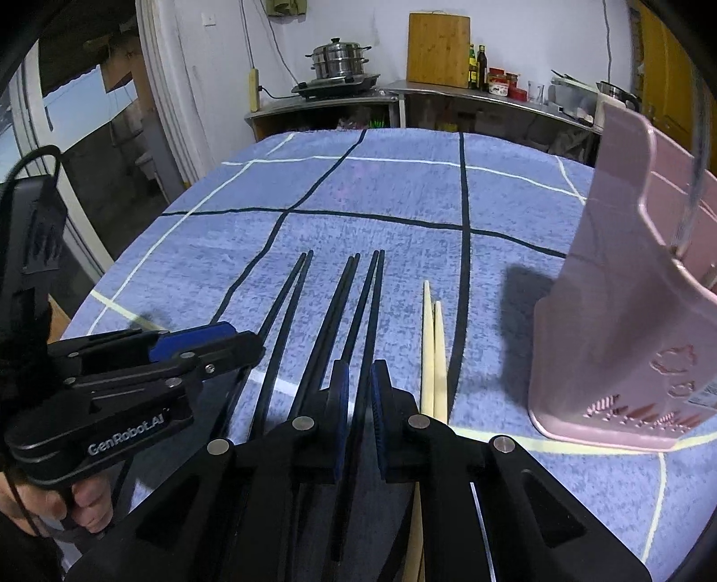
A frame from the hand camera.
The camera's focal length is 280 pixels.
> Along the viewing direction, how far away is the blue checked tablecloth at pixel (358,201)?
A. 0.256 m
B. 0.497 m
A.
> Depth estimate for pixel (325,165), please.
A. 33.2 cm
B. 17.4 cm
A.
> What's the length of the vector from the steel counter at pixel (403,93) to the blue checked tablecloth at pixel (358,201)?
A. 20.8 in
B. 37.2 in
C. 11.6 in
B.
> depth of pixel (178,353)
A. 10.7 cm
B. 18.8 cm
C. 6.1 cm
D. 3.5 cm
A.
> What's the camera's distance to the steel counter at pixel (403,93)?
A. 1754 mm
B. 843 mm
B.
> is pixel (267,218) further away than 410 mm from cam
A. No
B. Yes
A.
